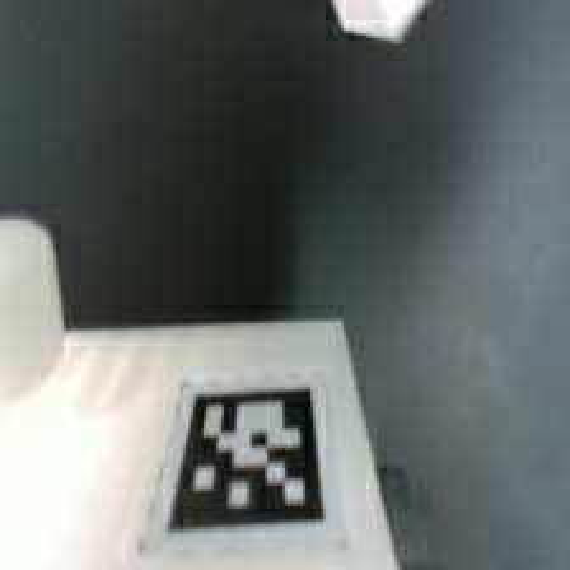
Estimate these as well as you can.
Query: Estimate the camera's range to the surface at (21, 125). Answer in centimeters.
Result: Approx. 10.0 centimeters
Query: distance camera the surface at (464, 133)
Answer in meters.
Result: Approx. 0.105 meters
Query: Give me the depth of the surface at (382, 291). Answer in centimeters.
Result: Approx. 11.3 centimeters
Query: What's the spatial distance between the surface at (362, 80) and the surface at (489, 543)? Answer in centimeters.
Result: Approx. 9.4 centimeters
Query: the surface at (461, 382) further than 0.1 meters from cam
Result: Yes
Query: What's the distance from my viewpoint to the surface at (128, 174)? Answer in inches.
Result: Approx. 4.1 inches
